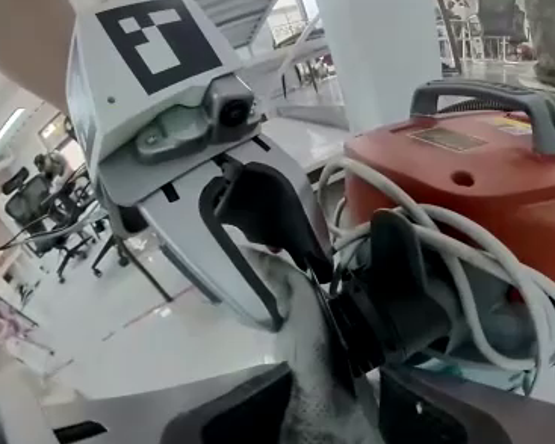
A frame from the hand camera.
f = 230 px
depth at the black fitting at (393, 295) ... 10.2 centimeters.
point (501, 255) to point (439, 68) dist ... 74.2 centimeters.
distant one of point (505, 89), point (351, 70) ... Point (351, 70).
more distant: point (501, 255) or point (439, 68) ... Point (439, 68).
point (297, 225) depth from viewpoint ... 15.8 centimeters.
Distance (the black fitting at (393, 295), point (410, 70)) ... 69.4 centimeters.
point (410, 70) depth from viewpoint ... 51.7 centimeters.
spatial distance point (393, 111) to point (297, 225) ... 61.7 centimeters.
